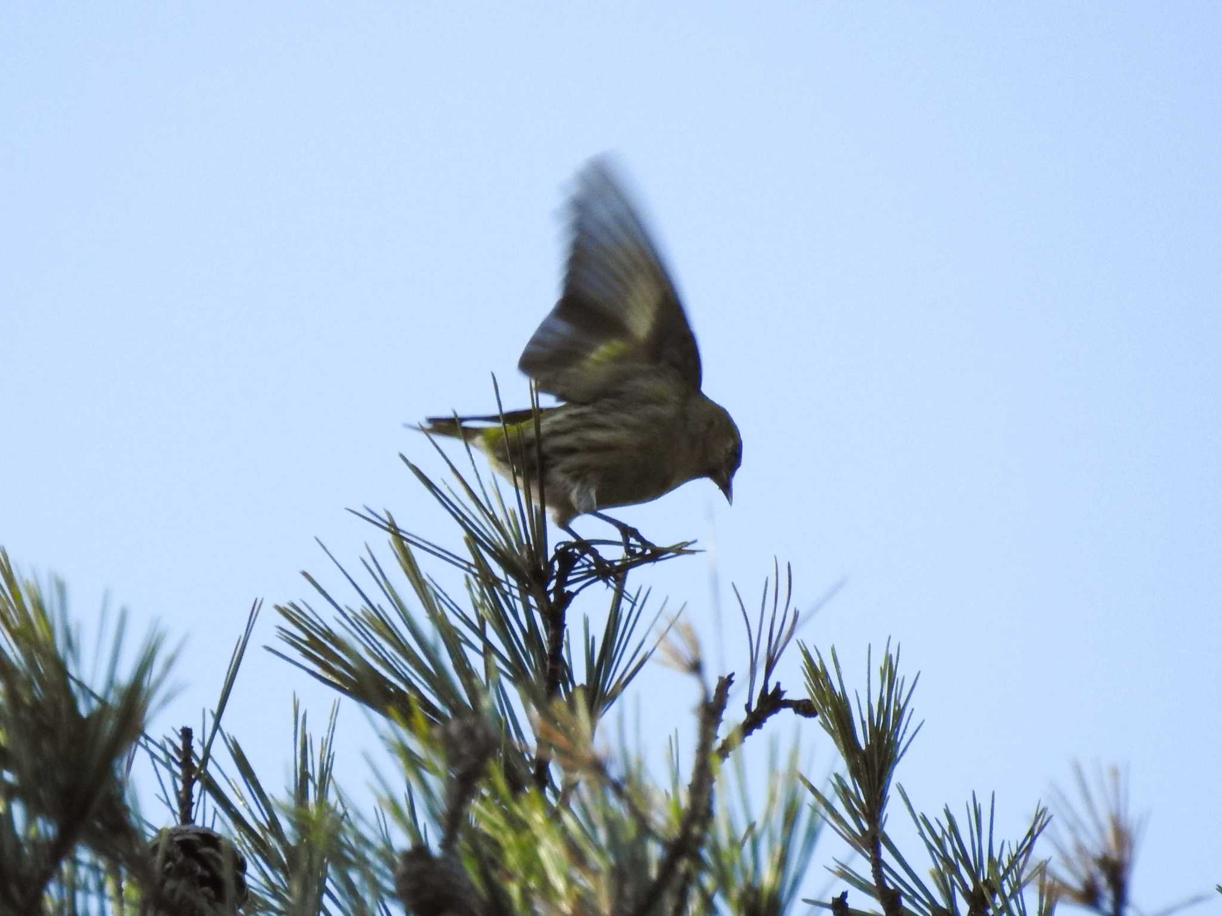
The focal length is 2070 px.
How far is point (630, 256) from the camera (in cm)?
66.4
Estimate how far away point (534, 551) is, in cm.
47.7
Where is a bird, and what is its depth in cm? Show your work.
Pixel: (611, 376)
Endpoints: (611, 164), (626, 541)
Span in the image = √((626 - 611)² + (541 - 164)²) = 377 px
Real span ≈ 12.3 cm
Depth = focal length · real span / span in the image = 2070 · 12.3 / 377 = 67.5 cm
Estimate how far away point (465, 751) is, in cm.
34.4
